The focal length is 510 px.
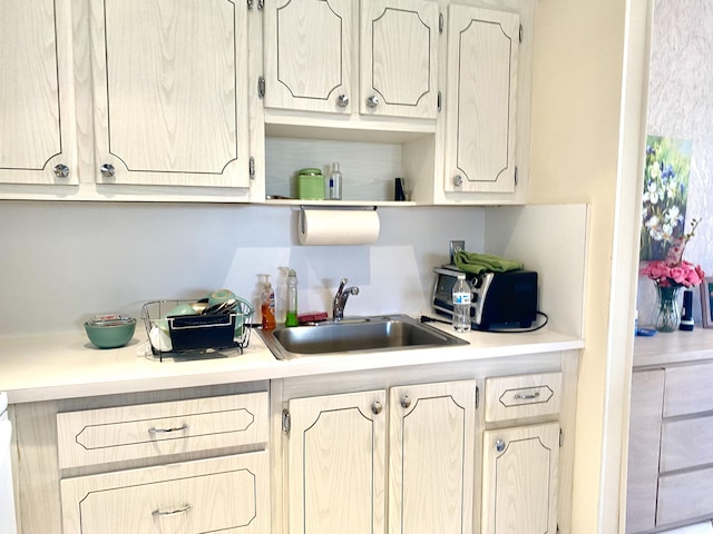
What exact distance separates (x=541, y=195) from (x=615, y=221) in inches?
14.8

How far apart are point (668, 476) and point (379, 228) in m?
1.50

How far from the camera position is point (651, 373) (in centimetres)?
193

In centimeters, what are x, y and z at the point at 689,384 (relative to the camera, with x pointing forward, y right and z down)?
(199, 129, 46)

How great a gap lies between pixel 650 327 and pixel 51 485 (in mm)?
2407

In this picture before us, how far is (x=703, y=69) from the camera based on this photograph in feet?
7.99

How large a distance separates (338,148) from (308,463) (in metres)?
1.22

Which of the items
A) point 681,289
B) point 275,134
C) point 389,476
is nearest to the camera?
point 389,476

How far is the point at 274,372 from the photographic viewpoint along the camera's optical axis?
1.47 metres

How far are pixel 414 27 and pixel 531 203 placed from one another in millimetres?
805

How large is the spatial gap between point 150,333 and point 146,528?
53 cm

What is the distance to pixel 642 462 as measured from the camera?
1.96 m

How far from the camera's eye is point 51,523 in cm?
132

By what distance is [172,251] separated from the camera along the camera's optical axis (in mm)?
1899

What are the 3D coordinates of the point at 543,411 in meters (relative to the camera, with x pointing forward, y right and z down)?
(1.79, 0.65, 0.50)

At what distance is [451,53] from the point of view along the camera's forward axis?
1885mm

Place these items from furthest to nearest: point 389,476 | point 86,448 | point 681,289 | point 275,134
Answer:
point 681,289 → point 275,134 → point 389,476 → point 86,448

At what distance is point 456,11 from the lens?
187 cm

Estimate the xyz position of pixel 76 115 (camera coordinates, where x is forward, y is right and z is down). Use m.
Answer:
(1.50, -0.82, -0.44)

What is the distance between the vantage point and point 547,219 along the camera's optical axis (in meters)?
1.94

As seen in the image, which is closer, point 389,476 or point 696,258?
point 389,476

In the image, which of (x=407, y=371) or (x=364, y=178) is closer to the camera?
(x=407, y=371)

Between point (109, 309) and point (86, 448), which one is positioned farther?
point (109, 309)
